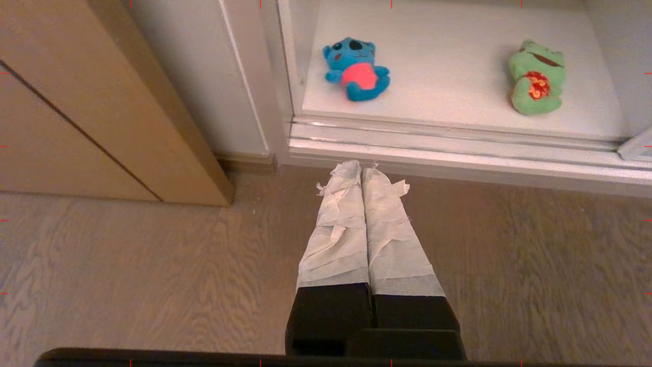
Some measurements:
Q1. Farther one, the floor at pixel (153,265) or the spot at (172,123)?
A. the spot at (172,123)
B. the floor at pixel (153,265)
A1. B

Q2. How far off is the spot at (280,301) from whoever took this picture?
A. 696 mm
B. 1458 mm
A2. A

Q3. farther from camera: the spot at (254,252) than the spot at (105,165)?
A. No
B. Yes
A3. B

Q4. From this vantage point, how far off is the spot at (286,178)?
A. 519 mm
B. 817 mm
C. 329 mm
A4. B

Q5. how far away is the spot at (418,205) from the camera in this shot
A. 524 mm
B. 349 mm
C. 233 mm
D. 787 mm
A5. D

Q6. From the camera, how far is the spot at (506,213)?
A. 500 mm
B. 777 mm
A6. B

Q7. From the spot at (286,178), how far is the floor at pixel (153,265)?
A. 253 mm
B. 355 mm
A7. B

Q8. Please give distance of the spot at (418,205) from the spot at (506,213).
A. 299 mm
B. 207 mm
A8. B

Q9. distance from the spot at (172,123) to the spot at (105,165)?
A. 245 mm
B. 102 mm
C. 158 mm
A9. A

